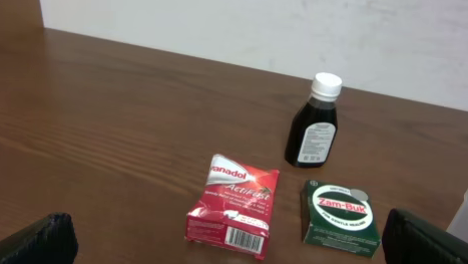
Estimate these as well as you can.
<question>If the green Zam-Buk box @ (338, 222) were pushed sideways toward the image's nearest edge, would it go left or right?</question>
<answer>right</answer>
<question>If a robot sorting these two by position mixed up its rule and ordered them left-to-right instead of right-to-left, which comes first, the red Panadol packet @ (229, 215) or the white cap @ (327, 81)?</question>
<answer>the red Panadol packet</answer>
<question>If the picture were mirrored horizontally, on which side of the red Panadol packet @ (229, 215) would the white cap @ (327, 81) show up, left or right?</question>
<answer>left</answer>
